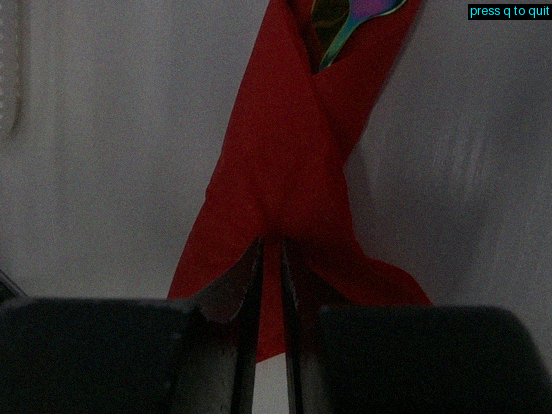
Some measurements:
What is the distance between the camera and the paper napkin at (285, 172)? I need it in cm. Seen from the camera, the paper napkin at (285, 172) lies at a depth of 13.7 cm.
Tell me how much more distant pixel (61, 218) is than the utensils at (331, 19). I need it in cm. From the camera, pixel (61, 218) is more distant than the utensils at (331, 19) by 16.7 cm.
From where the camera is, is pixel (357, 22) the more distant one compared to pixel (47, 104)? no
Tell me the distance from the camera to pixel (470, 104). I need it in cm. In camera coordinates, pixel (470, 104) has a depth of 10.6 cm.
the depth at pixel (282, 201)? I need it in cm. Judging by eye, pixel (282, 201) is 13.9 cm from the camera.
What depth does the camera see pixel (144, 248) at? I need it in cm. Pixel (144, 248) has a depth from the camera of 22.1 cm.
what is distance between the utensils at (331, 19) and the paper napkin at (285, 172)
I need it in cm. The estimated distance from the paper napkin at (285, 172) to the utensils at (331, 19) is 5.9 cm.
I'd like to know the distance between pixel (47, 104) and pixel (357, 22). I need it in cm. Pixel (47, 104) and pixel (357, 22) sit about 27.6 cm from each other.
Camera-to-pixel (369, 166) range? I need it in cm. The camera depth at pixel (369, 166) is 12.8 cm.
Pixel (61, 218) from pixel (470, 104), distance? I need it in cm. Pixel (61, 218) and pixel (470, 104) are 31.0 cm apart.
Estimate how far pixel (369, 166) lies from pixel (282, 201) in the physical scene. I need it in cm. From pixel (282, 201) to pixel (369, 166) it is 3.7 cm.
